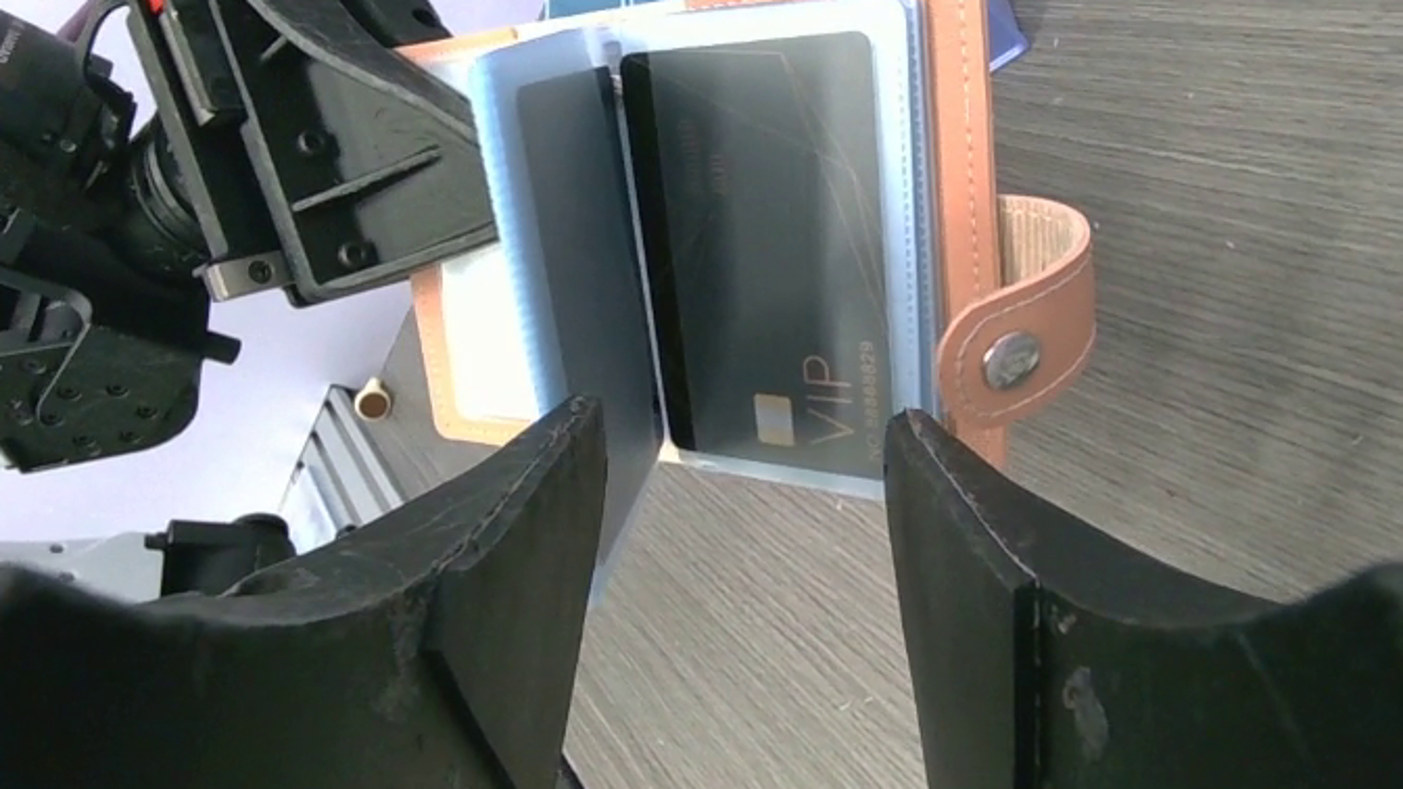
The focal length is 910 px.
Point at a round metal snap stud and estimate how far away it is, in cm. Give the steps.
Position in the image: (1009, 362)
Endpoints: (987, 384), (1034, 336)
Size in pixels = √((1034 - 987)² + (384 - 336)²) = 67 px
Physical size ≈ 1.0 cm
Distance = focal length · physical size / size in pixels = 910 · 1.0 / 67 = 13.6 cm
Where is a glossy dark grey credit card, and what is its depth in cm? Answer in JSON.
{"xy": [769, 236], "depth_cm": 16.7}
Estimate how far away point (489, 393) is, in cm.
23.0
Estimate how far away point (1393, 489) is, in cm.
21.9
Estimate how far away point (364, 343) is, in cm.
77.5
